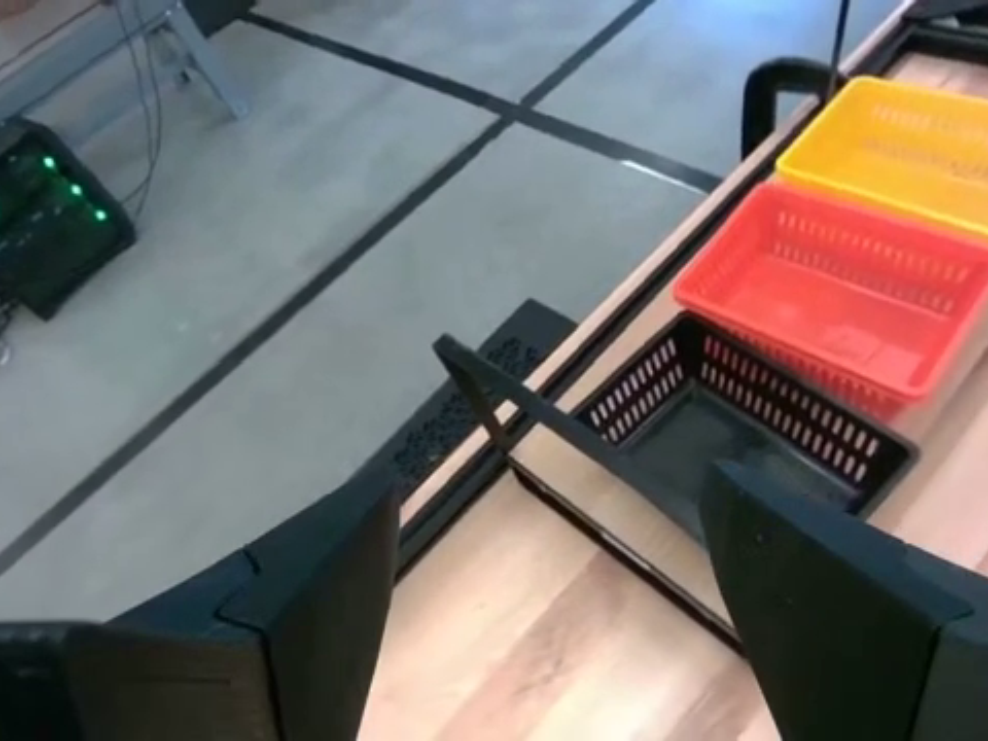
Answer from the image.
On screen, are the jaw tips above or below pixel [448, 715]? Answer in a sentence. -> In the photo, the jaw tips are above pixel [448, 715].
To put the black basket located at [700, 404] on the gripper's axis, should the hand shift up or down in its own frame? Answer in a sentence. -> In the gripper's own frame, pointing straight at the black basket located at [700, 404] requires the gripper to move down.
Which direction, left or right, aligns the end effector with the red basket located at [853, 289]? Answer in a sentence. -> The side of the gripper that the red basket located at [853, 289] is on is the right.
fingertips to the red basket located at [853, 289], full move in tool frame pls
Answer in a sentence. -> The fingertips will meet the red basket located at [853, 289] after a gripper-frame move of 24.2 cm right, 4.4 cm down and 35.5 cm forward.
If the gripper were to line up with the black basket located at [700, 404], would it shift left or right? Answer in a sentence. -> To line up with the black basket located at [700, 404], the gripper must shift right.
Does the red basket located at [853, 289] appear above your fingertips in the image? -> Yes.
